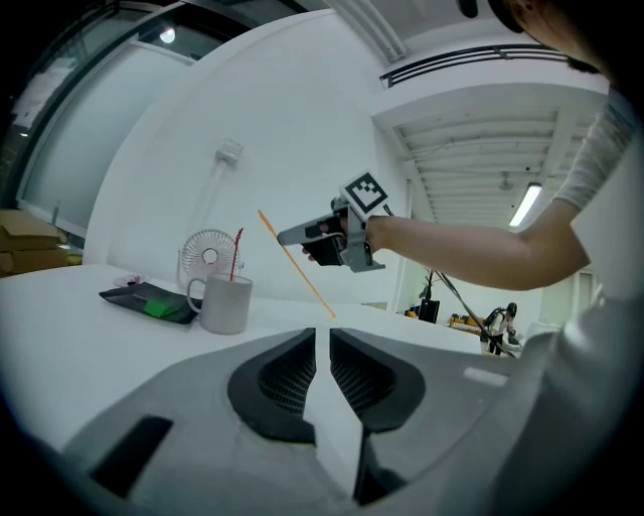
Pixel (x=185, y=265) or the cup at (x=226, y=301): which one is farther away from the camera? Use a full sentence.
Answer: Between pixel (x=185, y=265) and the cup at (x=226, y=301), the greater distance from the camera belongs to pixel (x=185, y=265).
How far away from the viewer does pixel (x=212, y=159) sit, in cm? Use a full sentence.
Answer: From the viewpoint of this photo, pixel (x=212, y=159) is 42.6 centimeters away.
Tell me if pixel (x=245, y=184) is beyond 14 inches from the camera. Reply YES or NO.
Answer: YES.
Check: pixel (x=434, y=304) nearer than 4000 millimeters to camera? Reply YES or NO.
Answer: YES.
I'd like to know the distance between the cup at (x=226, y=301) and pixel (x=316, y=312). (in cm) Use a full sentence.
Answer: distance from the cup at (x=226, y=301) to pixel (x=316, y=312) is roughly 33.6 centimeters
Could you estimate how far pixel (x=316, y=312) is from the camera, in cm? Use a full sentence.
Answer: Pixel (x=316, y=312) has a depth from the camera of 49.6 centimeters.
